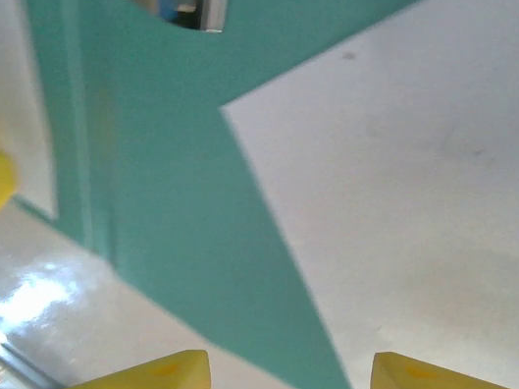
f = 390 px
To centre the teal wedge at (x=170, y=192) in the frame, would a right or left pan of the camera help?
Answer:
left
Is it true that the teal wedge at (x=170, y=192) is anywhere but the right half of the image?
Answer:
yes
